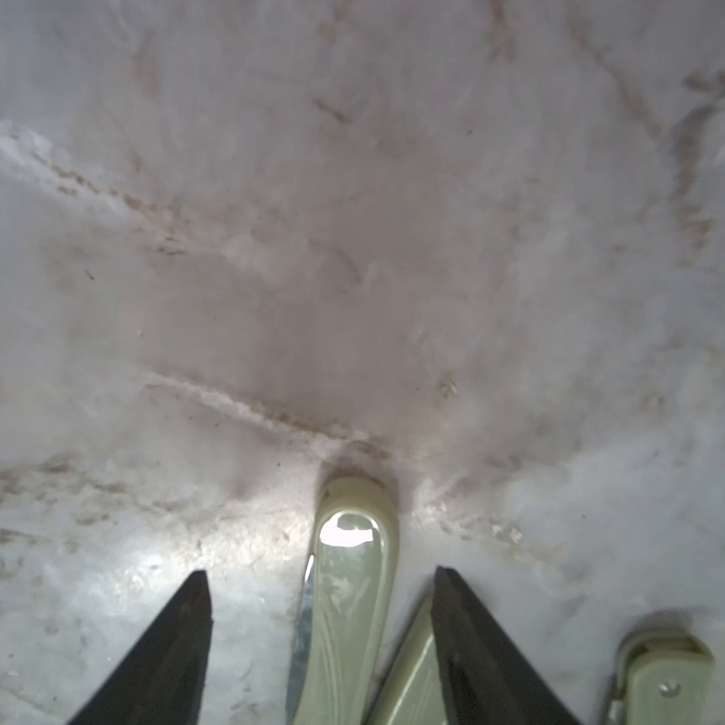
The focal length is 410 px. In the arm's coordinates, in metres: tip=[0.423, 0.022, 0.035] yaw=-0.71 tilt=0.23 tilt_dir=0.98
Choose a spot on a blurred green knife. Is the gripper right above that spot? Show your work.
Blurred green knife: at (348, 566)
Going straight down, the gripper lands at: (329, 565)
Gap right in the image ≈ 0.005 m
Gap up in the image ≈ -0.001 m
Image right, in the arm's axes = (cos(yaw), sin(yaw)) = (cos(-0.71), sin(-0.71)) = (0.758, -0.652)
Image up, in the arm's axes = (-sin(yaw), cos(yaw)) = (0.652, 0.758)
Move = gap right × image right + gap up × image up = 0.005 × (0.758, -0.652) + (-0.001) × (0.652, 0.758) = (0.003, -0.004) m
Goal = tip + move = (0.423, 0.022) + (0.003, -0.004) = (0.426, 0.018) m
Distance to move = √(0.003² + (-0.004)²) = 0.005 m
Lined up (within 0.02 m)? 0.005 < 0.02, so yes
